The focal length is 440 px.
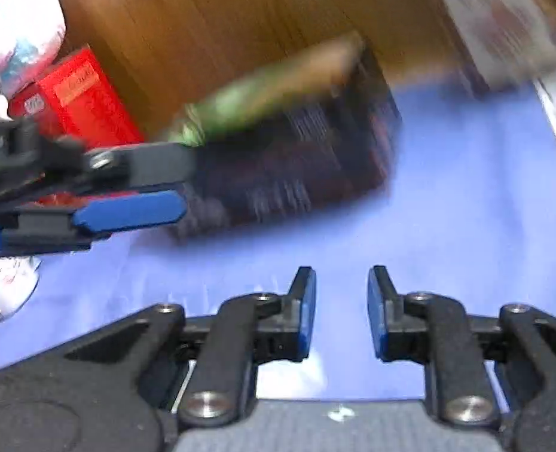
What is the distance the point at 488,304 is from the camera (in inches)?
6.93

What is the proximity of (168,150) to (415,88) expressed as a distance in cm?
30.0

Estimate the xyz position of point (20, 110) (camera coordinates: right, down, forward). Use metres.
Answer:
(-0.302, -0.121, 0.441)

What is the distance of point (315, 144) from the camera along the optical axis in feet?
0.975

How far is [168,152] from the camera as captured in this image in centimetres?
18.4

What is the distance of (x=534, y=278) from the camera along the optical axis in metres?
0.171

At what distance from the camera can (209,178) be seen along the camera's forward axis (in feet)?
1.131

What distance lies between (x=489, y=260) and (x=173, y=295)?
0.224 metres

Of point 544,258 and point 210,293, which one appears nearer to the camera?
point 544,258

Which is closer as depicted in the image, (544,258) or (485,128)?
(544,258)

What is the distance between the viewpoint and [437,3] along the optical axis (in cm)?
29.9

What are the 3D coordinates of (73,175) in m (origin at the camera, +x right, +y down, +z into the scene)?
(-0.078, -0.017, 0.156)

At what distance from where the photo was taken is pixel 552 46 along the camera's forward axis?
27.8 centimetres

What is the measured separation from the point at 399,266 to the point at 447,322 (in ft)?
0.492

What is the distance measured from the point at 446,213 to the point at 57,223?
0.215 m

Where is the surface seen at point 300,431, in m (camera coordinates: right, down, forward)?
(0.002, 0.028, 0.056)

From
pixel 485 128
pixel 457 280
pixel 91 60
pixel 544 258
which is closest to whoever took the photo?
pixel 544 258

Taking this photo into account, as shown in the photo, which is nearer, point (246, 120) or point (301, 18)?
point (246, 120)

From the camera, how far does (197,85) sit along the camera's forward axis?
51.6 centimetres

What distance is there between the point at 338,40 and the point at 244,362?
0.428 meters

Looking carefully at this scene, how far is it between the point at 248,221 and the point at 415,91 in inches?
8.01

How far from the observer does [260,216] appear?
0.352m

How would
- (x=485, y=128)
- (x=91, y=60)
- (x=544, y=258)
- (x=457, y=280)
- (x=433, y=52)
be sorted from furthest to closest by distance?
(x=91, y=60) > (x=433, y=52) > (x=485, y=128) > (x=457, y=280) > (x=544, y=258)
